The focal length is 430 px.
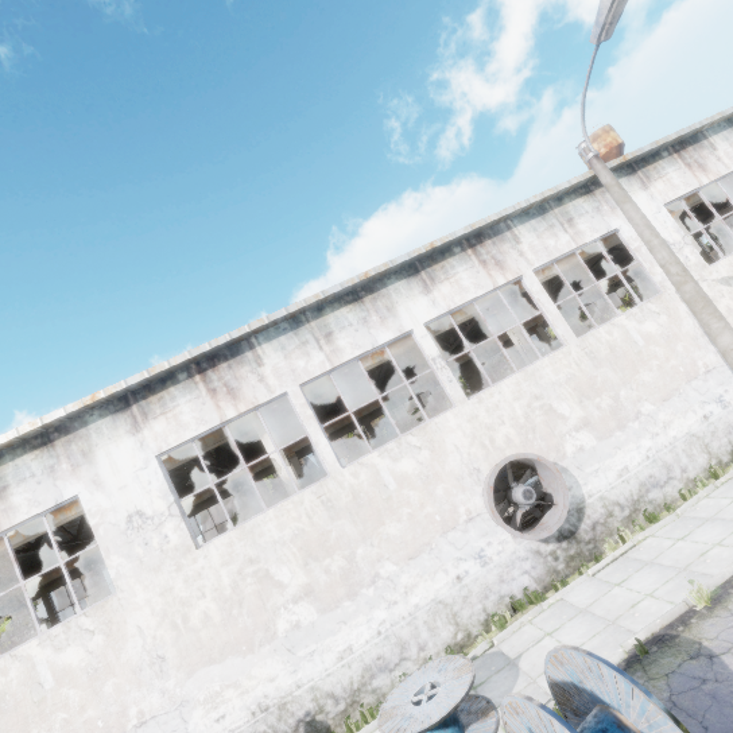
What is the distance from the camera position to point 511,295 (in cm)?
1679

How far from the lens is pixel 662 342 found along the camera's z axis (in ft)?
43.9

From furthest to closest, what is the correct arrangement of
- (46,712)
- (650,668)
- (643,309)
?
(643,309)
(46,712)
(650,668)

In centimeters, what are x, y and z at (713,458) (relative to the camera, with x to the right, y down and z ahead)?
(1029, 274, 1245)

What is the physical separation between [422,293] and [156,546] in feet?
32.6

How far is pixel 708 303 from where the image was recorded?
860cm

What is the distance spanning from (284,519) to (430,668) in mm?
4759

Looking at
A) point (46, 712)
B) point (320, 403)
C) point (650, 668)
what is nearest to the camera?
point (650, 668)

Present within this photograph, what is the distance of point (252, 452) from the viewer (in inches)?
1148

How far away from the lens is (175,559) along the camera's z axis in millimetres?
10580

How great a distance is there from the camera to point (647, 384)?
42.5ft

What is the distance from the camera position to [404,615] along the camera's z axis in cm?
1062

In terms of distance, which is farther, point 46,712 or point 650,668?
point 46,712

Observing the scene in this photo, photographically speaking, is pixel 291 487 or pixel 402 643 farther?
pixel 291 487

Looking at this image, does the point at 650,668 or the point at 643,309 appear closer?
the point at 650,668

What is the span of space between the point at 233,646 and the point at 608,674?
345 inches

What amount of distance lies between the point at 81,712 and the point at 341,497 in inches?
290

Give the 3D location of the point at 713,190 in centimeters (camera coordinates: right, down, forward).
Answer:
(1537, -776, 1902)

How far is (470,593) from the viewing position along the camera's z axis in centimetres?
1088

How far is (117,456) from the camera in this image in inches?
440

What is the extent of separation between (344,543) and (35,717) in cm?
764

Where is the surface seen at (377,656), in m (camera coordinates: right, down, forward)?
(0.29, 7.12, 10.31)

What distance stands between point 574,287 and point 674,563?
97.0 feet
